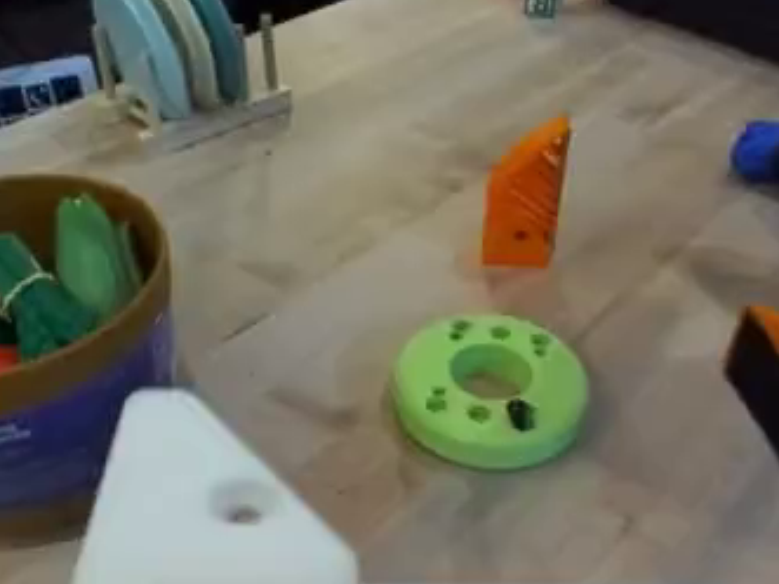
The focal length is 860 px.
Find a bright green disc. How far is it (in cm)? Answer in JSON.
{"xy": [488, 375], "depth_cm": 41.8}
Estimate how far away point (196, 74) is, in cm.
58.9
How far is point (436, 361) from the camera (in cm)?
40.4
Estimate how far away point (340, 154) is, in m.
0.608
